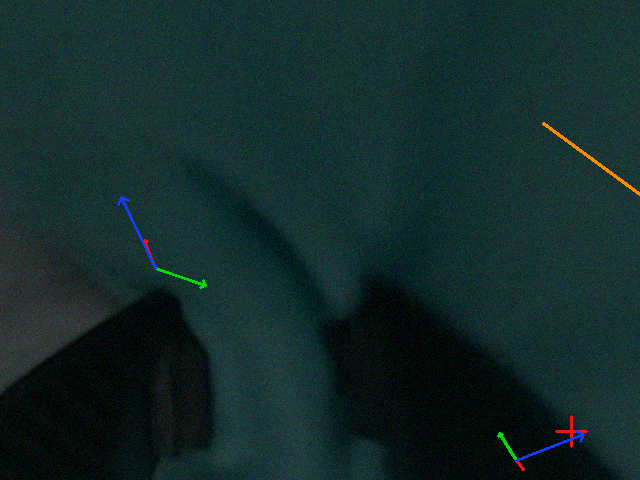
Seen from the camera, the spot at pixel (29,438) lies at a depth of 10.4cm.
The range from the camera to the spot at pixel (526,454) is 10.3cm.
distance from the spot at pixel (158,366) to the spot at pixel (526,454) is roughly 4.0cm
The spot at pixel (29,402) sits 10.8cm from the camera.
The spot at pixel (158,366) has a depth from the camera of 12.0cm.
